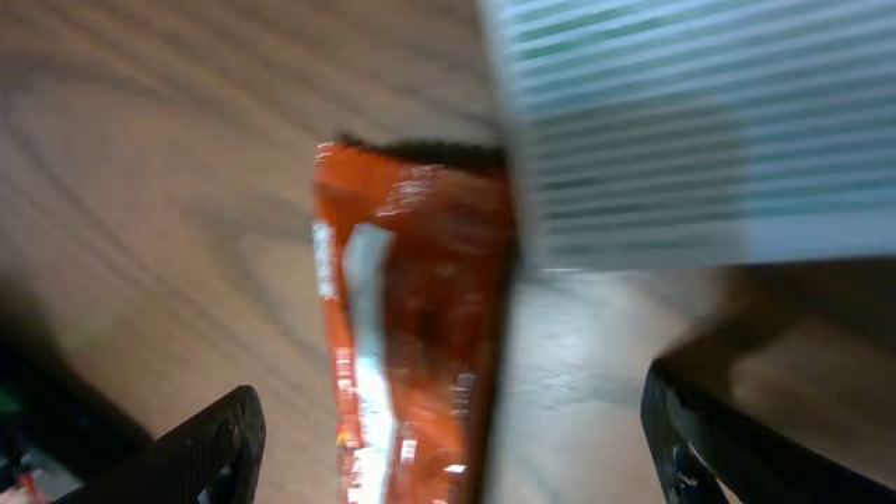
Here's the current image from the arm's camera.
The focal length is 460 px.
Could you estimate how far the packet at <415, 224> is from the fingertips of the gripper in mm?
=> 41 millimeters
